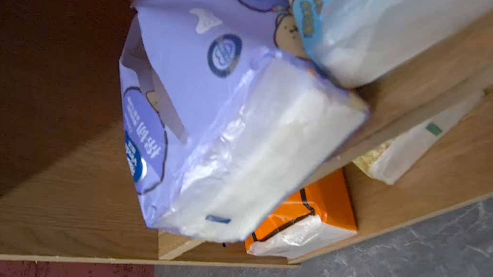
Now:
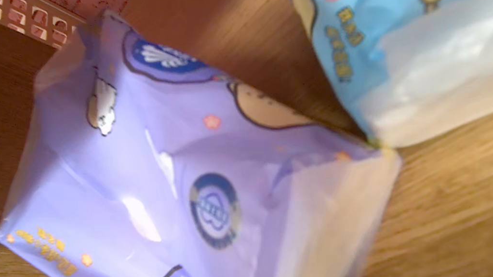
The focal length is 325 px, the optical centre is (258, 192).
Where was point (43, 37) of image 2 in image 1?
out of view
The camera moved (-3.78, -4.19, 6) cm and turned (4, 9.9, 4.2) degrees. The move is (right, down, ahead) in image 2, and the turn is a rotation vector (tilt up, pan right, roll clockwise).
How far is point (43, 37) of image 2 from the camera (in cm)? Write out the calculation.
Same point in image 1: out of view, so can't triangulate
Depth by eye ≈ 40.4 cm
